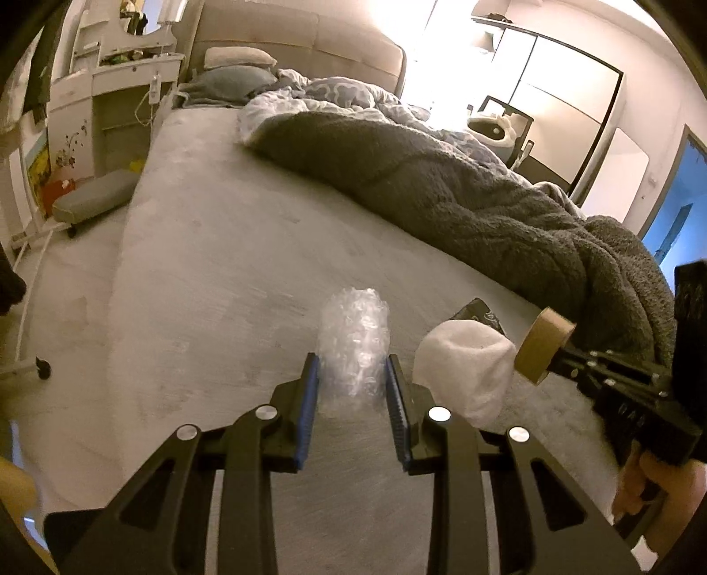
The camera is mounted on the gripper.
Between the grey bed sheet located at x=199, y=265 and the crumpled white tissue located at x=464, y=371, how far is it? Approximately 20.7cm.
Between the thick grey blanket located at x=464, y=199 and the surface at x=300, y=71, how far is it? Approximately 146.5cm.
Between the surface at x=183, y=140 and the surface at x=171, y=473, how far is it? Approximately 55.8cm.
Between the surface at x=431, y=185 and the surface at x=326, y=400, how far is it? Approximately 28.0cm.
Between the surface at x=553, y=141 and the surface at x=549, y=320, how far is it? Approximately 210.0cm.
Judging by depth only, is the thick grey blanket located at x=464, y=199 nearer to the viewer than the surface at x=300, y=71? yes
